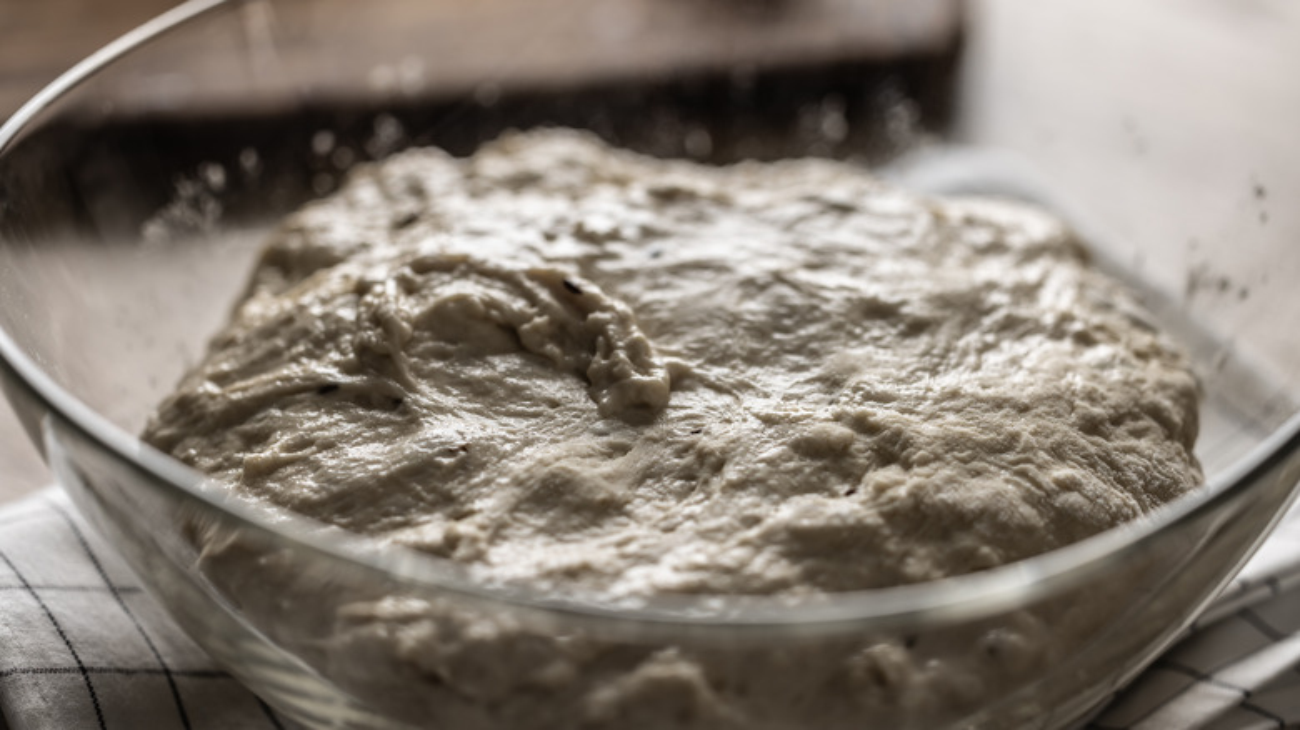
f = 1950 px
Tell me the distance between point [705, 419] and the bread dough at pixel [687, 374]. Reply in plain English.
About 1.3 centimeters.
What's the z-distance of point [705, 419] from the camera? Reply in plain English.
35.7 centimeters from the camera.
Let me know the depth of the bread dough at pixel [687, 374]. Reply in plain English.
I'd estimate 36.6 centimeters.
